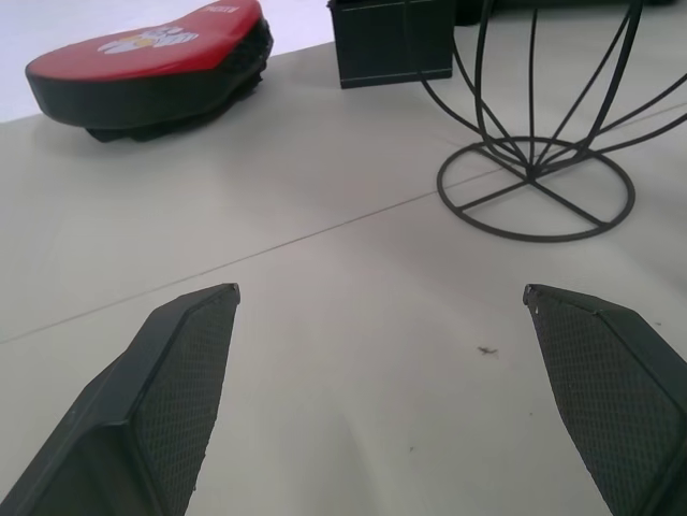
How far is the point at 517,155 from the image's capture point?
313 millimetres

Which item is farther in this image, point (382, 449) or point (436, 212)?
point (436, 212)

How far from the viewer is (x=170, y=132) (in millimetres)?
428

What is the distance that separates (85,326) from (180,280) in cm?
5.8

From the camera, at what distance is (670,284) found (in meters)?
0.214

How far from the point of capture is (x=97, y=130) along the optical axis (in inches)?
16.04

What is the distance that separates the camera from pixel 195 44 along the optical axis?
403 mm

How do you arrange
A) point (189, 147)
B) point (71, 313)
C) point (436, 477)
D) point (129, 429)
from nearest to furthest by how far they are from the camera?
point (129, 429)
point (436, 477)
point (71, 313)
point (189, 147)

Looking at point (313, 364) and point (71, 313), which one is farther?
point (71, 313)

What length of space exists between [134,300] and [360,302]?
135 millimetres

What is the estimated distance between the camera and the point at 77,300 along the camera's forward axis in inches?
10.17

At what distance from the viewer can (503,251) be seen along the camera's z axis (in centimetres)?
24.8

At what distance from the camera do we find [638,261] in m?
0.228

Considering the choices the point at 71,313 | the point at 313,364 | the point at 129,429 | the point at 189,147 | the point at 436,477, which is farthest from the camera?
the point at 189,147

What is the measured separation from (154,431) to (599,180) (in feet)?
1.025

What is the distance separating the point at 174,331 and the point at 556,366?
7.6 centimetres

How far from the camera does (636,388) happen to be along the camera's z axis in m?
0.065

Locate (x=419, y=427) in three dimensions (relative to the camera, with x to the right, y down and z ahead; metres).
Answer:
(0.031, 0.067, 0.172)

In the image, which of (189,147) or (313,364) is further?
(189,147)

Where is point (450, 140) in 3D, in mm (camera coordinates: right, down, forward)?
(89, -99, 348)

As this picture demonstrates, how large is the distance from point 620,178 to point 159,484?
12.67 inches

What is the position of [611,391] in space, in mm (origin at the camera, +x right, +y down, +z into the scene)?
(45, 22, 71)

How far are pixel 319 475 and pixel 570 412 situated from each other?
0.360 feet
